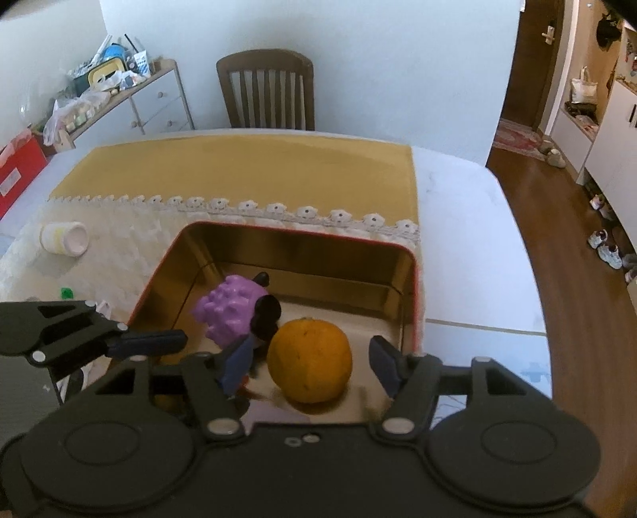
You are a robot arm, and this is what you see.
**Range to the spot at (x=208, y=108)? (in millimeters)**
1082 mm.

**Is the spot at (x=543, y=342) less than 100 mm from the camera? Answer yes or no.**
no

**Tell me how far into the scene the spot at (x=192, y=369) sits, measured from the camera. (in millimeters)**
80 mm or so.

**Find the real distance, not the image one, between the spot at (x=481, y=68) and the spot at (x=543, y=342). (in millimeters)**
Around 1008 mm, point to point.

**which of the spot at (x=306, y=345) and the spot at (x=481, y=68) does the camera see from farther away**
Looks like the spot at (x=481, y=68).

